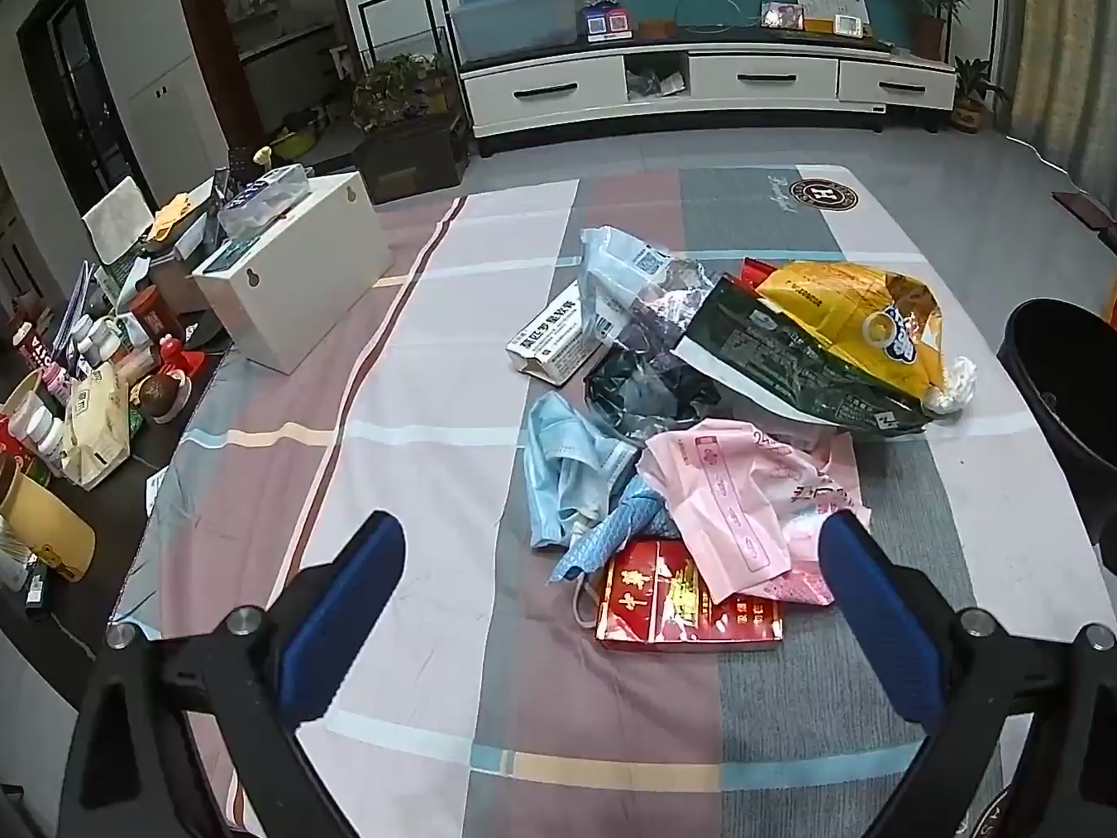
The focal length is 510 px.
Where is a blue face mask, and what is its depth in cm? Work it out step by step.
Position in the image: (572, 479)
Edge pixels: (531, 542), (587, 420)
Apparent size = √((587 − 531)² + (542 − 420)²) = 134 px
Real size ≈ 7.7 cm
Distance = focal length × real size ÷ apparent size = 510 × 7.7 ÷ 134 = 29.3 cm
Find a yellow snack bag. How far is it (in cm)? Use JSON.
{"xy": [861, 322], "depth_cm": 24.2}
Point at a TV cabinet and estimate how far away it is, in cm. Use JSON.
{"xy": [713, 82], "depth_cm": 166.6}
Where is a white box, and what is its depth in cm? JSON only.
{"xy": [551, 338], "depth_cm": 37.3}
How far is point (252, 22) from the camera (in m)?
2.356
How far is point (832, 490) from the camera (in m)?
0.223
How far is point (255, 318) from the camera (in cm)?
37.1
